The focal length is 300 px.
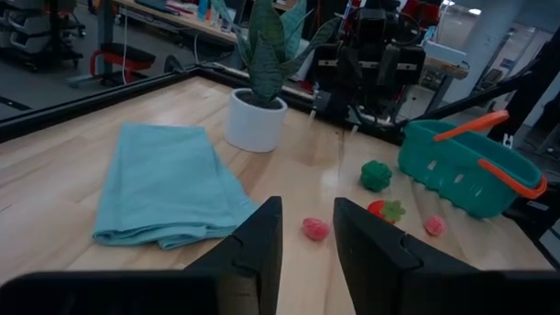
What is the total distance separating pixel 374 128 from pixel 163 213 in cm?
57.3

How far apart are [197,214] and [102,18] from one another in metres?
3.093

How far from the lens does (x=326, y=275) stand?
0.970 ft

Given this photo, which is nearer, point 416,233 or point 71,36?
point 416,233

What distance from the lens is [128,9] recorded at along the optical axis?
2.141m

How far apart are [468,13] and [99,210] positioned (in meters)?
5.194

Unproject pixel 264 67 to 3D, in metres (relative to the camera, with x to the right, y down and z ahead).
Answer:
(-0.022, -0.128, 0.424)

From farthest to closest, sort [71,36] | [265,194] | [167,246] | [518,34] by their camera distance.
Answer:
[518,34] > [71,36] > [265,194] > [167,246]

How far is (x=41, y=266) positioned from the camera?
223 mm

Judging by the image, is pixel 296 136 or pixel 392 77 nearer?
pixel 392 77

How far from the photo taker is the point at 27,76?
98.82 inches

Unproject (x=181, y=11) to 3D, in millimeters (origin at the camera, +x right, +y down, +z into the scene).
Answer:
(-738, -1099, 2238)

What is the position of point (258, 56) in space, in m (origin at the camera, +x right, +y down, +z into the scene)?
(-0.031, -0.140, 0.414)

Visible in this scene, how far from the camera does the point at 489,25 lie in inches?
162.36

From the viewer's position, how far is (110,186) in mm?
305

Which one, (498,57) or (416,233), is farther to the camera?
(498,57)

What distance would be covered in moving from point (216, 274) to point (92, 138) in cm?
42.9

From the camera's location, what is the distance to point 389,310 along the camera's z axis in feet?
0.211

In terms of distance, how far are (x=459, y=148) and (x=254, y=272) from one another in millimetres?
508

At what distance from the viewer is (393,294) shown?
2.46 inches

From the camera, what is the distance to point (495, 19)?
4089mm

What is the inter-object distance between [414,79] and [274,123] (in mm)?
256

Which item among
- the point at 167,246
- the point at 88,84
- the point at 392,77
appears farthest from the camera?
the point at 88,84
